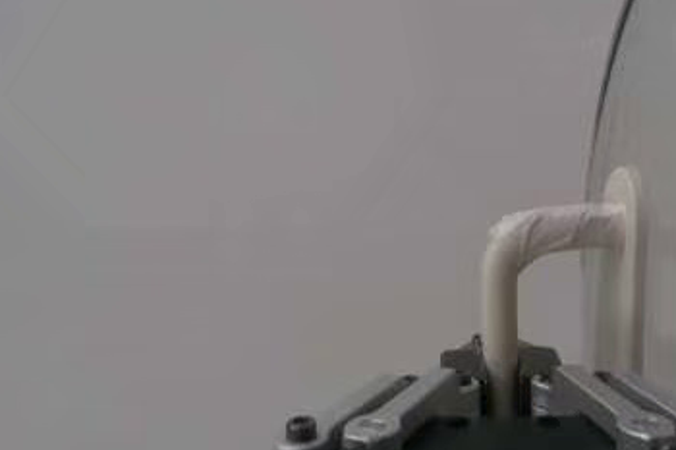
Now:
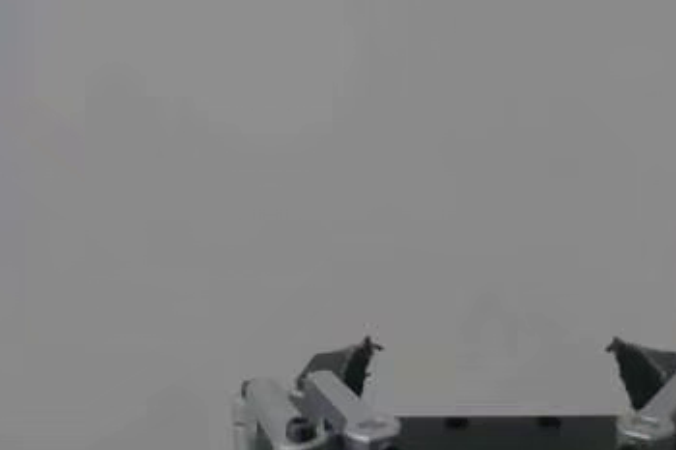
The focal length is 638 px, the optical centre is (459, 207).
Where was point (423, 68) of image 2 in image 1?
[335, 120]
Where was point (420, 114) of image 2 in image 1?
[342, 171]
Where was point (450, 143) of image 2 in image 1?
[383, 194]
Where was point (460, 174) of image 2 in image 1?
[401, 225]
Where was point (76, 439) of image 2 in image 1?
out of view
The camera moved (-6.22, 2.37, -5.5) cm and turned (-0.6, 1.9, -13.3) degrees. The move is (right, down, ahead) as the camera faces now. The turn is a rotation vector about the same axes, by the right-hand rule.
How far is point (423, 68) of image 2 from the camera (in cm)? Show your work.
In image 1: (335, 120)
Lens distortion: small
Corrected for the turn = (335, 120) rotated by (0.6, -1.9, 13.3) degrees = (337, 84)
Shift in x = 337 − 423 = -86 px
Pixels from centre = 337 − 459 = -122 px
Depth = (focal length × move right − pixels from centre × move ahead) ÷ shift = (638 × (-6.22) − (-122) × (-5.5)) ÷ (-86) = (-3968.36 − 671) ÷ (-86) = -4639.36 ÷ (-86) = 53.9 cm
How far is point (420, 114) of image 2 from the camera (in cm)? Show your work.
In image 1: (342, 171)
Lens distortion: small
Corrected for the turn = (342, 171) rotated by (0.6, -1.9, 13.3) degrees = (332, 135)
Shift in x = 332 − 420 = -88 px
Pixels from centre = 332 − 459 = -127 px
Depth = (focal length × move right − pixels from centre × move ahead) ÷ shift = (638 × (-6.22) − (-127) × (-5.5)) ÷ (-88) = (-3968.36 − 698.5) ÷ (-88) = -4666.86 ÷ (-88) = 53.0 cm
